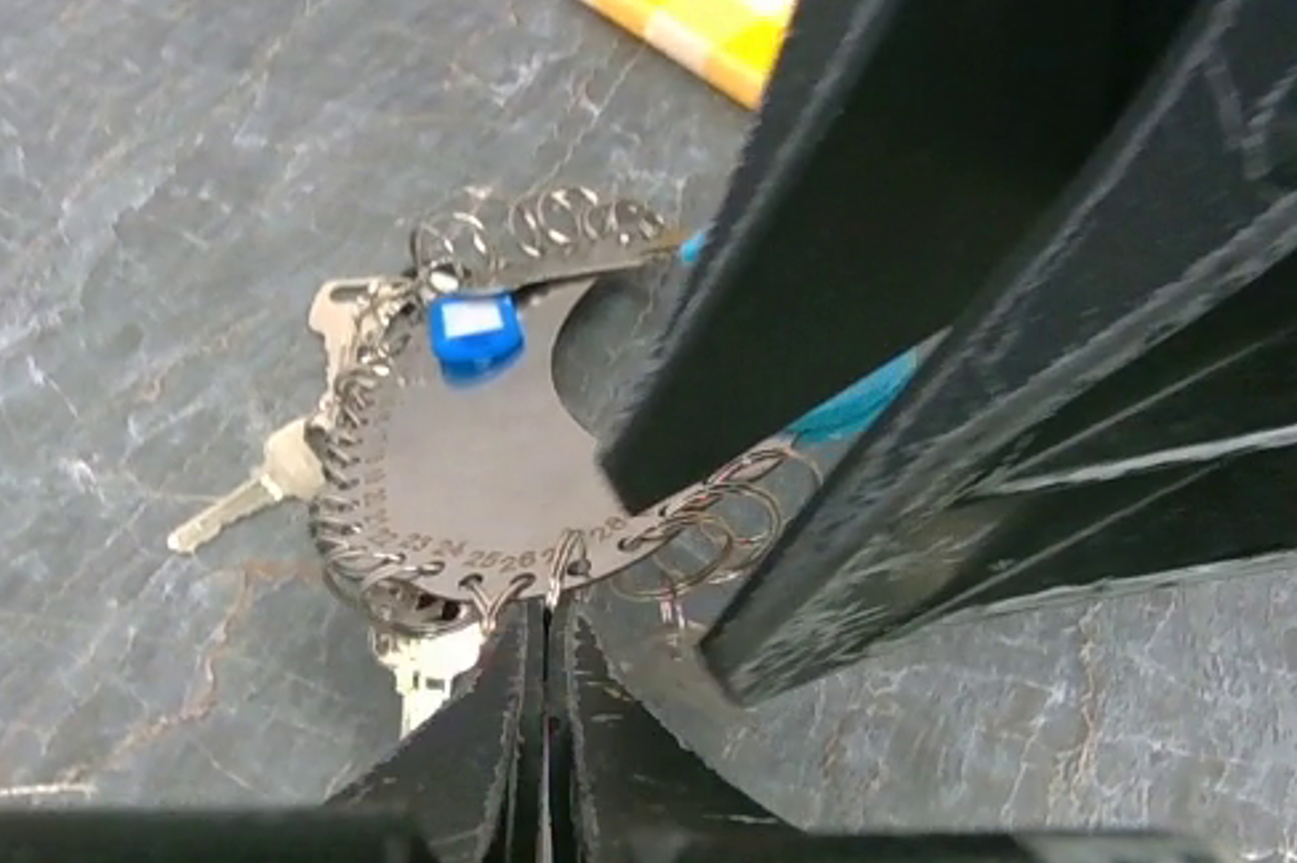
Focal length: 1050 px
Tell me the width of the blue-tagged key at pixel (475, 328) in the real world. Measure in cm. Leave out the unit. 2.3
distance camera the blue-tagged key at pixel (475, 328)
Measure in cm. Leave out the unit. 27.6
